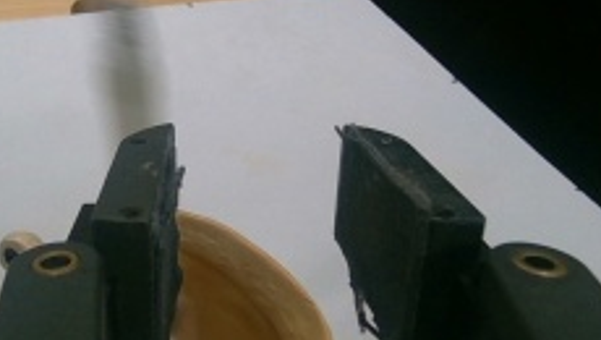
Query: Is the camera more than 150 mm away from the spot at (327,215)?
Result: Yes.
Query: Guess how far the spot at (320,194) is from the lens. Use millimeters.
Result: 321 mm.
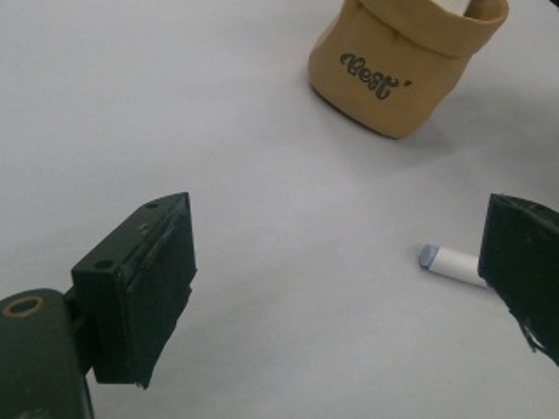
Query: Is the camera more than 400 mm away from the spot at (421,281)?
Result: No.
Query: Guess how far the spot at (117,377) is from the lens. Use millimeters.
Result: 68 mm.
